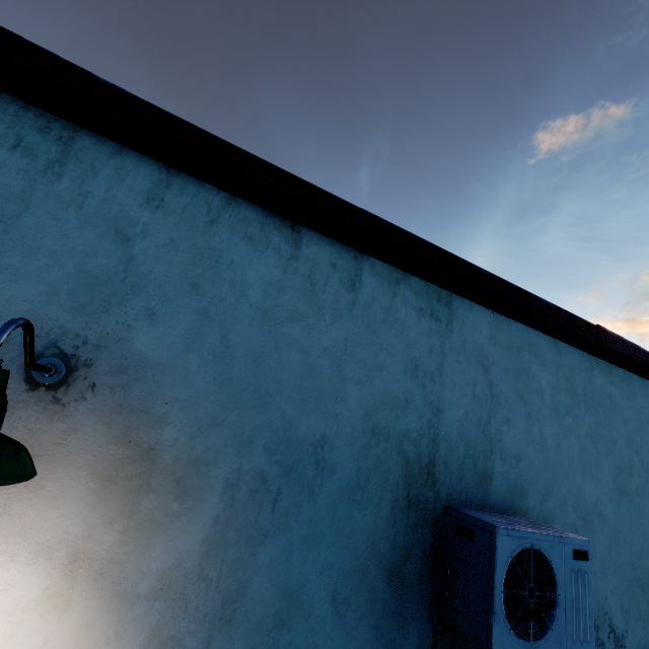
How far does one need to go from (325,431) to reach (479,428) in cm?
120

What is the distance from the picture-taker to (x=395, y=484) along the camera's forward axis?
1956 millimetres

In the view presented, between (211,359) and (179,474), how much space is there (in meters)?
0.55

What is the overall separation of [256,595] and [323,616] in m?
0.39

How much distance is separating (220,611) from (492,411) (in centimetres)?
205

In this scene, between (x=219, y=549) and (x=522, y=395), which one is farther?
(x=522, y=395)

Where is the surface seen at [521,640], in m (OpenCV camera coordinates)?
(0.96, 1.54, 1.59)

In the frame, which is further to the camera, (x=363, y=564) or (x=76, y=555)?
(x=363, y=564)

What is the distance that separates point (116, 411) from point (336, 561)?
4.43 feet

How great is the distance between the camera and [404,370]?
215 centimetres

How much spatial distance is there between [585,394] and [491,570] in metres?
2.03

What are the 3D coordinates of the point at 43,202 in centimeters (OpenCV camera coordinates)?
(-133, -58, 153)

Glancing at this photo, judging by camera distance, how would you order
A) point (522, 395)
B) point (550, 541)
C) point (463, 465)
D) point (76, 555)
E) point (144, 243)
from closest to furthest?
point (76, 555) < point (144, 243) < point (550, 541) < point (463, 465) < point (522, 395)

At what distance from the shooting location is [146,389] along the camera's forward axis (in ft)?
5.05

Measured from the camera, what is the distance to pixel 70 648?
4.12 ft

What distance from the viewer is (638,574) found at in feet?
8.72

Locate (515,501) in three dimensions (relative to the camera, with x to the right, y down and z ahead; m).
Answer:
(1.36, 1.25, 2.30)

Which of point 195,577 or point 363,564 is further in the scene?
point 363,564

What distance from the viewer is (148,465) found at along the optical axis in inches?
58.2

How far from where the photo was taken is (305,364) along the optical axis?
1.89 m

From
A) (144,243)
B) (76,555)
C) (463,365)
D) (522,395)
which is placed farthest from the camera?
(522,395)

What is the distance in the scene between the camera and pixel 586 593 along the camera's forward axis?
1820mm

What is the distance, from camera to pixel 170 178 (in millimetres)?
1798
